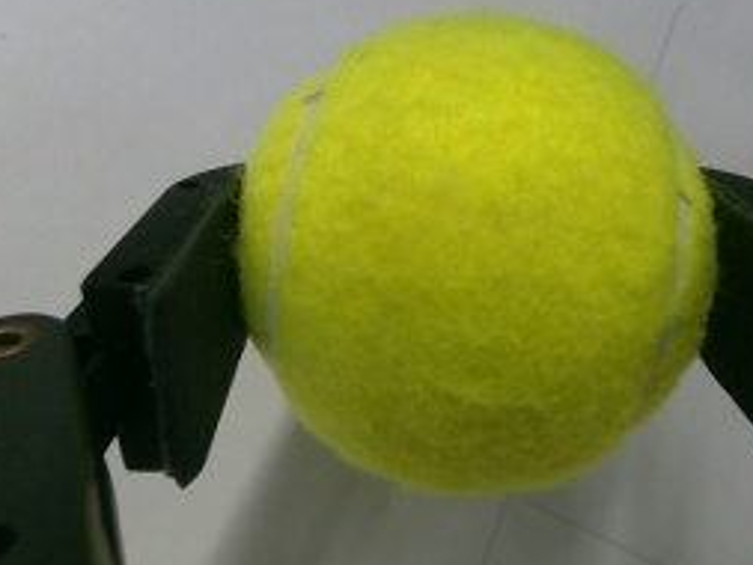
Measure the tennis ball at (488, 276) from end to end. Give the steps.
True span ≈ 5.2 cm
Edge pixels: (349, 51), (599, 455)
Span in pixels = √((599 − 349)² + (455 − 51)²) = 475 px
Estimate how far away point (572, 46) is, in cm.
7.0
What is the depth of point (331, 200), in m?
0.062
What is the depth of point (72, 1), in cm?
19.2
